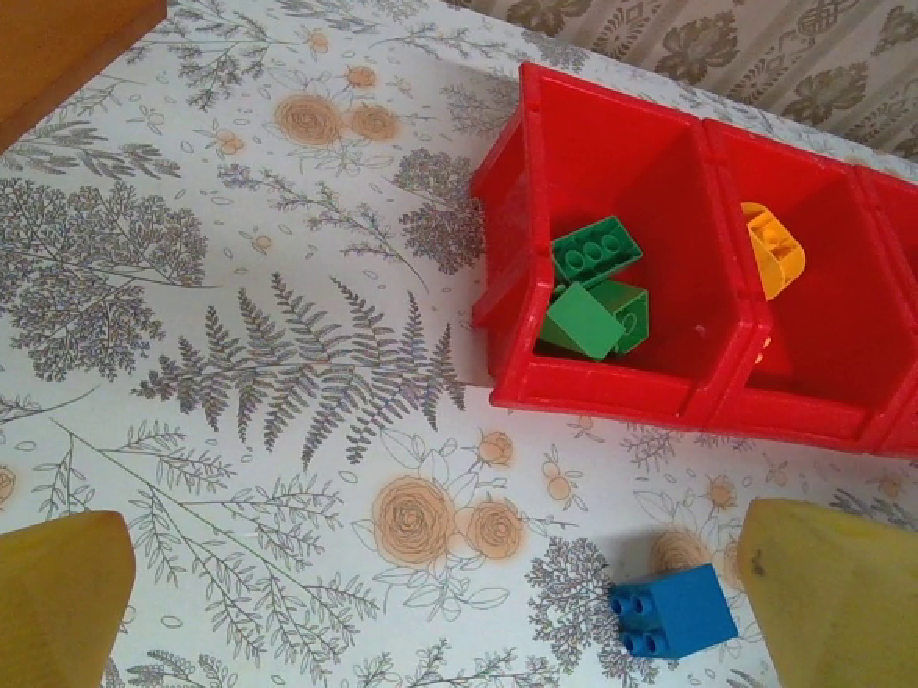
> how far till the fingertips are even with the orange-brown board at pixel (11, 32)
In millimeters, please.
272
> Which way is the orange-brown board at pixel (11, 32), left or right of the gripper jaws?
left
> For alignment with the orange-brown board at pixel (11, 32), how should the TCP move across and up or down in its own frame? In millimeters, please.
215 left and 67 up
